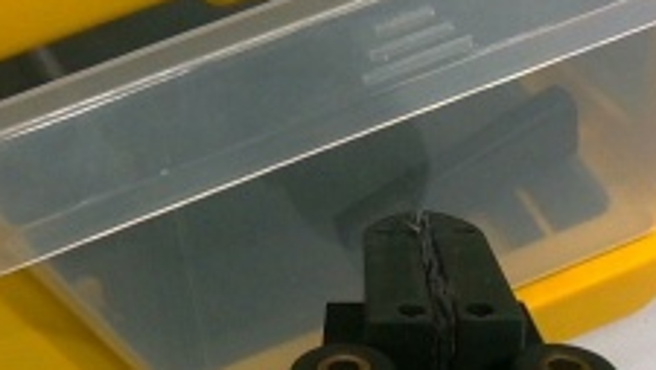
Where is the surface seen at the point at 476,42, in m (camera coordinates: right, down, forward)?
(0.019, -0.018, 0.083)

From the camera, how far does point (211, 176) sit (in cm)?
8.4

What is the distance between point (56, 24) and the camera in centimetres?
7.0

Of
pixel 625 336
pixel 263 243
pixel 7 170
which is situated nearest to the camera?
pixel 7 170

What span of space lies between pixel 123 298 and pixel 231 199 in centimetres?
2.5

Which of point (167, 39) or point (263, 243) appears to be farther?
point (263, 243)

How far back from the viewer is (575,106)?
107mm

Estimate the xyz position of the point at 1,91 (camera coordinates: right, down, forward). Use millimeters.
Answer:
(-39, -11, 79)

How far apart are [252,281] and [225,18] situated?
0.167 feet

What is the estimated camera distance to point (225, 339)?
0.395ft

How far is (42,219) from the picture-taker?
0.081 meters

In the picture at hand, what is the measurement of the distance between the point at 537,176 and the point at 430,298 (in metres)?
0.043

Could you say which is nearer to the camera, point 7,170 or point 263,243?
point 7,170

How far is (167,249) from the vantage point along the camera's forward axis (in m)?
0.101

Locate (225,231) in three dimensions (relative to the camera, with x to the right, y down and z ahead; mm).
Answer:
(-16, 8, 103)

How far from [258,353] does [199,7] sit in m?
0.062

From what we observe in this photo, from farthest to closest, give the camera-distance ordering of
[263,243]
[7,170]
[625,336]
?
1. [625,336]
2. [263,243]
3. [7,170]

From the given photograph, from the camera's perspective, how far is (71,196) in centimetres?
8.0

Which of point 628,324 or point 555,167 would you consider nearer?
point 555,167

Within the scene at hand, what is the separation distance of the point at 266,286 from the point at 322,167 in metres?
0.025

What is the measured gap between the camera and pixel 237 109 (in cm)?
8.0

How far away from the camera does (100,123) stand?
0.075m
